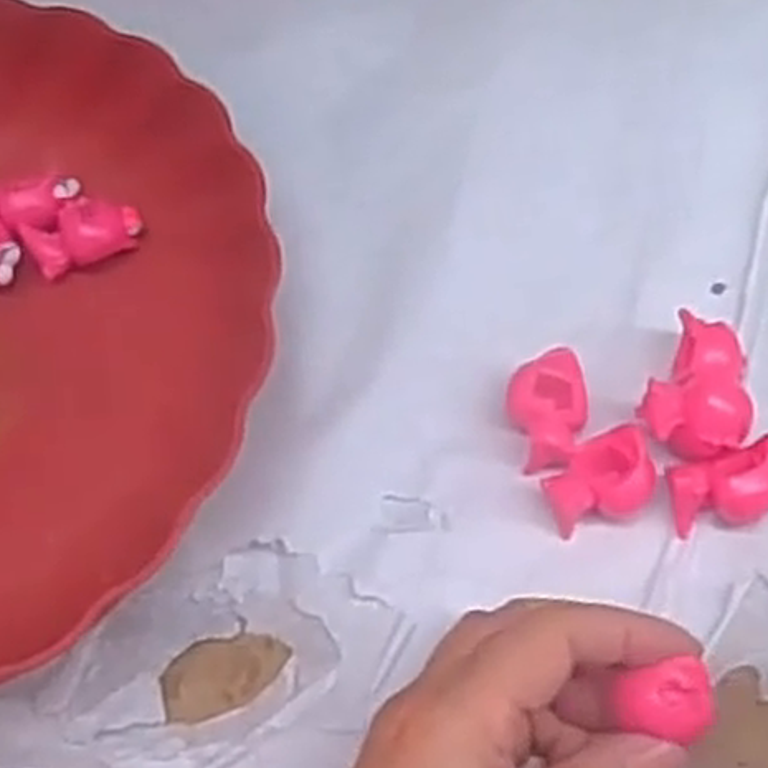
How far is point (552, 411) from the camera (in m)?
0.374
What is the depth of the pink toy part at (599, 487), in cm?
37.0
